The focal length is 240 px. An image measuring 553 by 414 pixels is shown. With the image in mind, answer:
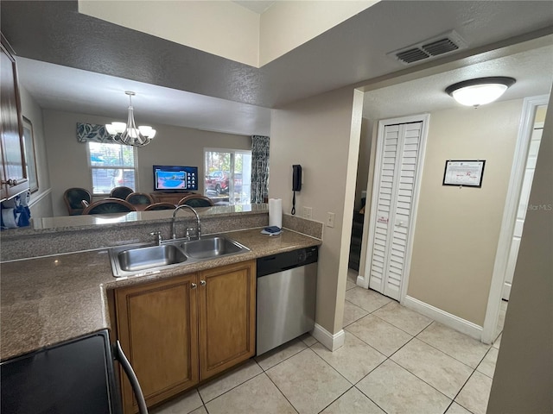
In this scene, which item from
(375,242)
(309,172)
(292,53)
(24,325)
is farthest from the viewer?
(375,242)

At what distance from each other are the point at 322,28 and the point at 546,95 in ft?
6.17

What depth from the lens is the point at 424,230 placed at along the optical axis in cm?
253

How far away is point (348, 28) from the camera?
3.53ft

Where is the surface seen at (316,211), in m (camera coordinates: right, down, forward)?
(0.35, 0.04, 2.11)

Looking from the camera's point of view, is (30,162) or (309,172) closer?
(309,172)

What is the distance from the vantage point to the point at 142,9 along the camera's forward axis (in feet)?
3.69

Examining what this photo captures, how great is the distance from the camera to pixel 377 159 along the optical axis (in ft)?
9.39

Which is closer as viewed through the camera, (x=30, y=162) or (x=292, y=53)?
(x=292, y=53)

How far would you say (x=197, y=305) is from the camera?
1533mm

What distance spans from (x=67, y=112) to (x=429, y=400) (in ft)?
22.1

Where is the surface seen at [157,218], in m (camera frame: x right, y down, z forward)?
(-0.90, 0.09, 1.85)

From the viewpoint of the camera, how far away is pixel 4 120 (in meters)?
1.09

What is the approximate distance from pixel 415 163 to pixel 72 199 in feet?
19.2

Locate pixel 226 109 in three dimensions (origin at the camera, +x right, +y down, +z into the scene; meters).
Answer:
(-0.81, -1.61, 3.99)

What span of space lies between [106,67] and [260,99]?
1.12 metres

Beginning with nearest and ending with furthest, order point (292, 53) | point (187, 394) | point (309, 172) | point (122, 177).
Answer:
point (292, 53), point (187, 394), point (309, 172), point (122, 177)

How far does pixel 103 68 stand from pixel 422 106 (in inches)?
102

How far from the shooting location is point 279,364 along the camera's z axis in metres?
1.89

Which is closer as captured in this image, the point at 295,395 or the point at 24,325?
the point at 24,325

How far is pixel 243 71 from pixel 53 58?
110 centimetres

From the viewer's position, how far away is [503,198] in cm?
203

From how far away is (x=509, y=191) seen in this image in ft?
6.50
